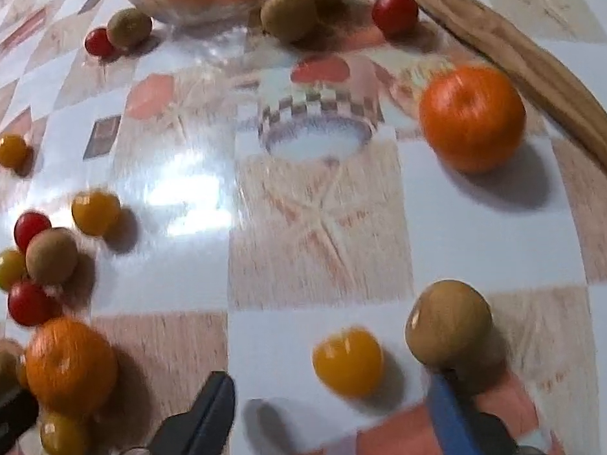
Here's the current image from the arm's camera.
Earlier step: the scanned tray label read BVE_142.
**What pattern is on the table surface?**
It has a patchwork of pale and wood-look squares with printed pictures, including a starfish.

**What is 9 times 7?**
Nine times seven is 63.

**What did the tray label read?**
BVE_142

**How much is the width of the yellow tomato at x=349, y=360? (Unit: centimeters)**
It measures about 2.1 cm.

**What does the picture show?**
A gripper is above a patterned tabletop scattered with small round fruits and vegetables.

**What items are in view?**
Small tomatoes, orange fruits, brown round items, a wooden strip, gripper fingers

